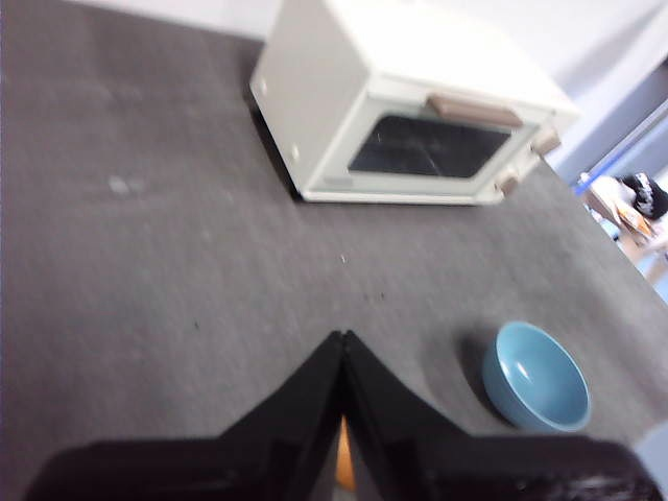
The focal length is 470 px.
- point <647, 404> depth value: 25 inches.
- direct distance point <40, 197>–point <647, 404>: 30 inches.
- farther item, point <40, 197> vs point <429, 410>: Point <40, 197>.
- point <230, 395> camera depth: 15 inches.
- point <8, 254> distance to camera: 15 inches.
- depth reading for point <100, 343>: 14 inches.
